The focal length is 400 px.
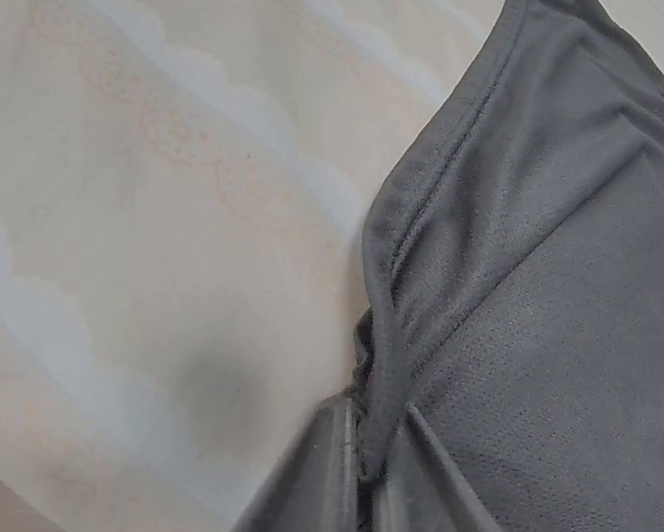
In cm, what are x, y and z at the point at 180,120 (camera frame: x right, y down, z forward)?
(-4.4, -4.0, 10.6)

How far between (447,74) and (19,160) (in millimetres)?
166

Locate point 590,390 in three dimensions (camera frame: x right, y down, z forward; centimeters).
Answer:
(8.8, 4.6, 12.2)

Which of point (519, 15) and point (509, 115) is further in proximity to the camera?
point (519, 15)

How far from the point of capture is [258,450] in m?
0.09

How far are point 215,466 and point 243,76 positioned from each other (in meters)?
0.11

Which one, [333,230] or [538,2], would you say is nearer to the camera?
[333,230]

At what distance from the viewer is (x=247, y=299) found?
0.322ft

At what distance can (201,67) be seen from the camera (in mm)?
115

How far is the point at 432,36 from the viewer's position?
0.17 metres

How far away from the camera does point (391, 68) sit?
0.492 ft

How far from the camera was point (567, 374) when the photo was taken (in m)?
0.12

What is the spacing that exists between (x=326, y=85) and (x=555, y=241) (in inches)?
4.14

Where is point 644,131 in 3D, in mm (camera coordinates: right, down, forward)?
(212, -84, 214)

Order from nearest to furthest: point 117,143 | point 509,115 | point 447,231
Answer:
1. point 117,143
2. point 447,231
3. point 509,115

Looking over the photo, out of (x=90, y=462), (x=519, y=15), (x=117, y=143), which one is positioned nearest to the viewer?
(x=90, y=462)

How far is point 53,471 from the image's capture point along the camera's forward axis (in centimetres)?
7.4

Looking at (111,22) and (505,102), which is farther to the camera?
(505,102)

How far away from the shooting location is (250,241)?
0.10m

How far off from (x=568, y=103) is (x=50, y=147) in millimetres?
230

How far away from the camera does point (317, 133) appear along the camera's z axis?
0.12 meters

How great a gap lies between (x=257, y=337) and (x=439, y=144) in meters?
0.09

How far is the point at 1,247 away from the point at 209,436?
6.4 centimetres
